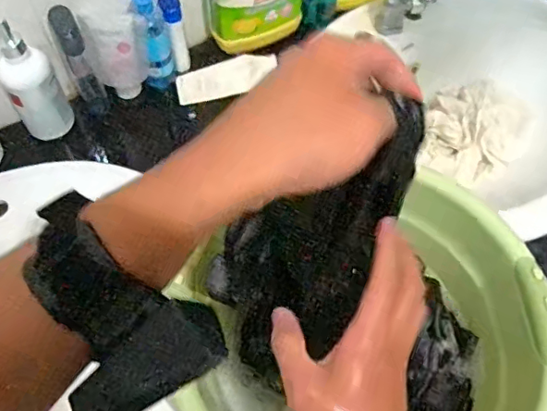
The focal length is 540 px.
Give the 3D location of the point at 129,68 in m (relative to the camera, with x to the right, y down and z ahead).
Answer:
(-0.208, -0.197, 0.761)

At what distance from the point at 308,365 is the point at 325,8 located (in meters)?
0.641

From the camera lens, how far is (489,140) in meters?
0.863

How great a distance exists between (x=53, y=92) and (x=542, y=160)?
71.1cm

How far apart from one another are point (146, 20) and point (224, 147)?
0.553 meters

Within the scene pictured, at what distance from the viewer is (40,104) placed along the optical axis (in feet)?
2.353

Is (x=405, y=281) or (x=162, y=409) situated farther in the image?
(x=162, y=409)

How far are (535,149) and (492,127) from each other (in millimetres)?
71

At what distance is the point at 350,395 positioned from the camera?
1.142 feet

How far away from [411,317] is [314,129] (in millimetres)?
193

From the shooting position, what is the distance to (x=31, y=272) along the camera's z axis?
23.3 centimetres

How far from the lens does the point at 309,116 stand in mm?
238

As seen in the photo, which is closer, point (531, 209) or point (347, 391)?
point (347, 391)

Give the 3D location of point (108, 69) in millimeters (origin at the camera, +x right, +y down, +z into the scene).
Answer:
(-236, -194, 752)

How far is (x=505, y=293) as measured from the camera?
22.21 inches

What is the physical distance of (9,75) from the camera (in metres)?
0.666

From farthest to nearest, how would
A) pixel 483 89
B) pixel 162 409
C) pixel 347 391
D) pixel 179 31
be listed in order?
pixel 483 89
pixel 179 31
pixel 162 409
pixel 347 391

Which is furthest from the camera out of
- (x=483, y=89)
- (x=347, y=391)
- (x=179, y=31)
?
(x=483, y=89)

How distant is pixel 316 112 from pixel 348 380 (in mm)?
186

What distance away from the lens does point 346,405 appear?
347 millimetres

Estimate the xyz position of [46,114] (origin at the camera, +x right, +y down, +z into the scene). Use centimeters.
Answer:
(-31.8, -12.7, 73.6)

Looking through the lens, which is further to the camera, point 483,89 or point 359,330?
point 483,89

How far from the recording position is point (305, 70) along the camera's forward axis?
25.5 cm
